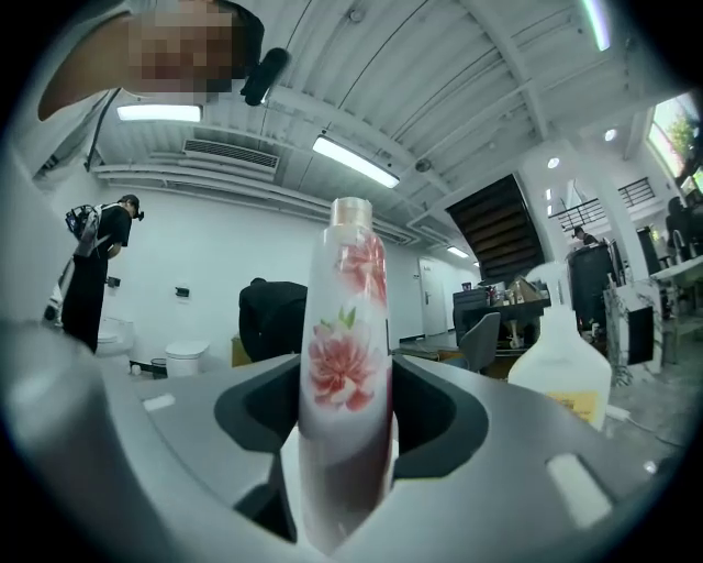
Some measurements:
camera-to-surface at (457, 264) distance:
5.23m
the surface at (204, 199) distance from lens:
1.90m
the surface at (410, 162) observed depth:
1.84m
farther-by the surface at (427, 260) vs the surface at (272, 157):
2.61m
